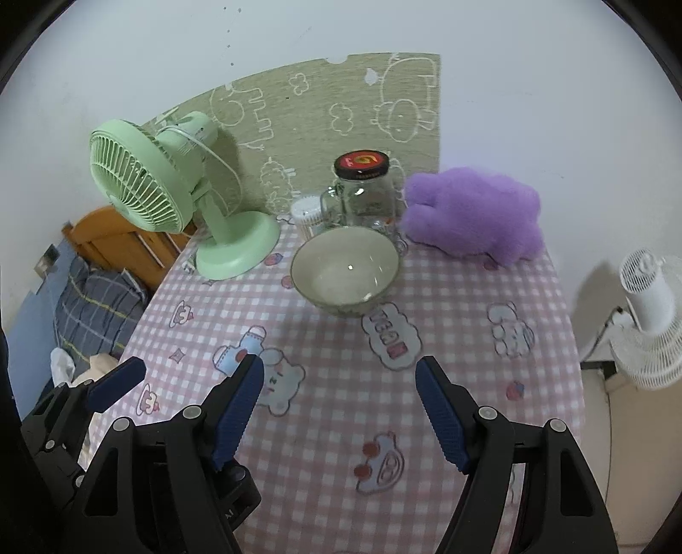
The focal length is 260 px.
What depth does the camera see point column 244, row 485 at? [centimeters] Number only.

6.8

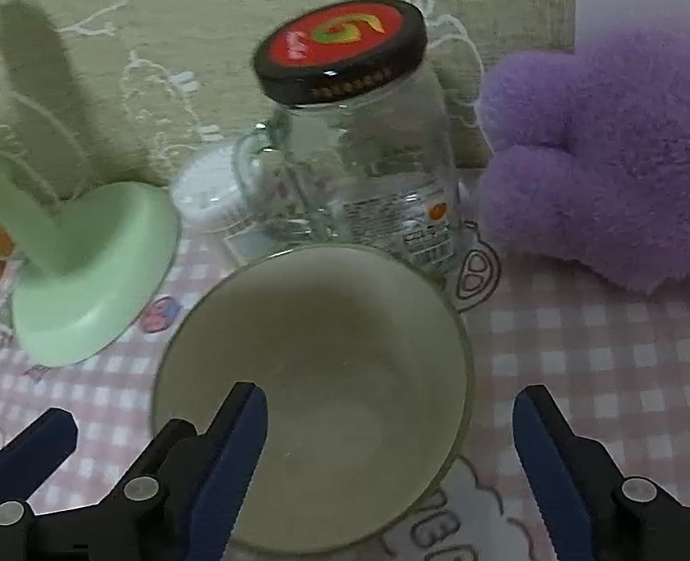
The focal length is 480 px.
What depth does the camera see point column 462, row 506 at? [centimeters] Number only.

19.0

